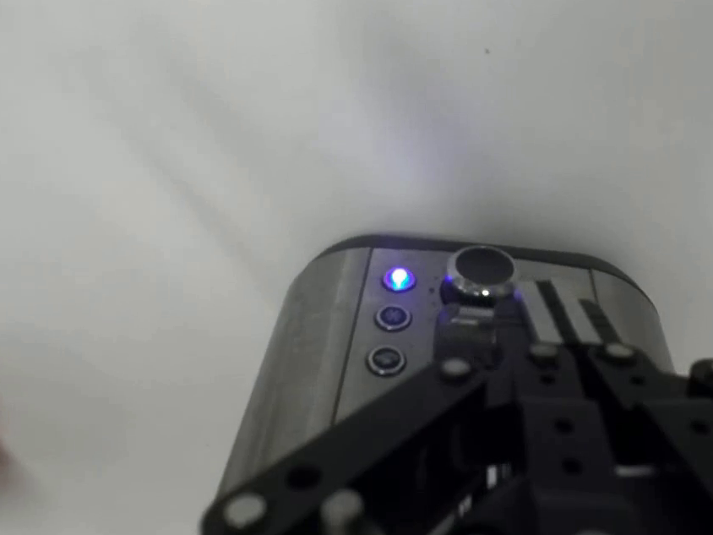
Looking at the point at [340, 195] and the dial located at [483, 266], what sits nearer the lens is the dial located at [483, 266].
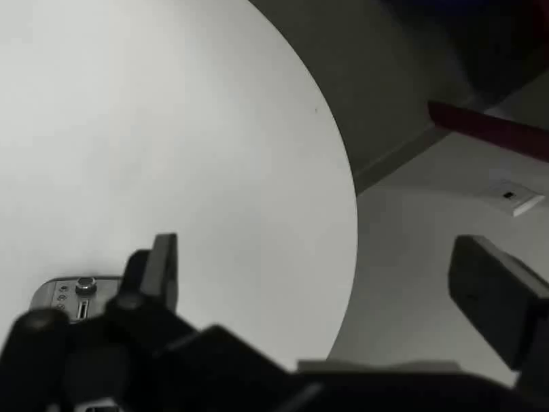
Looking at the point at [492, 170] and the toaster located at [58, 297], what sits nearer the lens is the toaster located at [58, 297].
